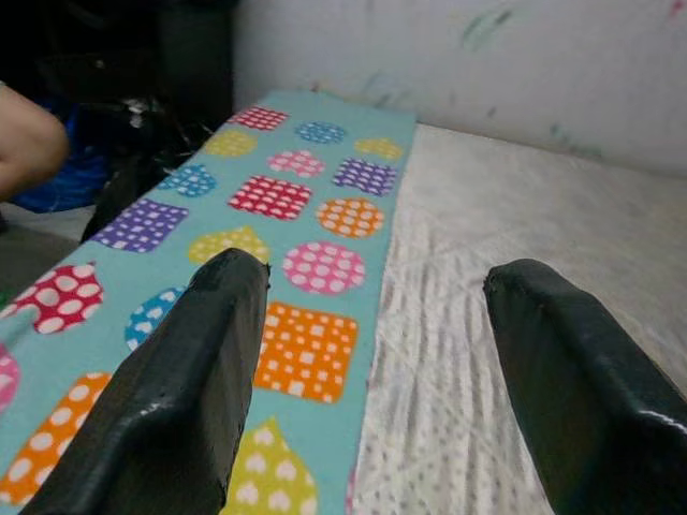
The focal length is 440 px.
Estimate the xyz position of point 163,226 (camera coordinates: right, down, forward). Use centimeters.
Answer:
(-29.2, -4.6, 71.3)

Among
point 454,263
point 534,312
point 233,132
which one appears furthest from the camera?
point 233,132

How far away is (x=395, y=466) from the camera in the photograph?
0.45 metres

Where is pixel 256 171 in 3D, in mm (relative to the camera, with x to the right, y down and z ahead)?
(-178, -171, 892)

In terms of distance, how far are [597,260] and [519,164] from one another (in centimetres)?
39.0

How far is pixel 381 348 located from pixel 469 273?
0.24 metres

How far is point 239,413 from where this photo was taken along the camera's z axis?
8.1cm

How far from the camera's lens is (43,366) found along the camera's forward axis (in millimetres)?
489

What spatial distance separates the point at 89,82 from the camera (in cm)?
104.4

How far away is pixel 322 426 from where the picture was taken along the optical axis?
0.47m

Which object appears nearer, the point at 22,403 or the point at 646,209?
the point at 22,403

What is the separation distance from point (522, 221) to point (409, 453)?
58.8 cm

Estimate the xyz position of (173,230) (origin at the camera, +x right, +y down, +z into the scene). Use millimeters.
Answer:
(-276, -40, 711)

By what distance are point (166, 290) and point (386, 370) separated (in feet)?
1.04

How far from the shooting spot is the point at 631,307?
2.357 ft

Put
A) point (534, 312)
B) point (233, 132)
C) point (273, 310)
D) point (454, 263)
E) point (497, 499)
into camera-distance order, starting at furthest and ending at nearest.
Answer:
point (233, 132) > point (454, 263) > point (273, 310) > point (497, 499) > point (534, 312)

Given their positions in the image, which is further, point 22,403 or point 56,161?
point 56,161

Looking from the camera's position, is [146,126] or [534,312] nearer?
[534,312]

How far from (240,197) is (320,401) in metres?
0.44

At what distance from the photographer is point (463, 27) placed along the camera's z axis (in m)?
1.14

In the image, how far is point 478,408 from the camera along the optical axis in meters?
0.52

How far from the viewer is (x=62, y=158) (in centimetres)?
82.0

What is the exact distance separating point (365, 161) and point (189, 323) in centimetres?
95.7
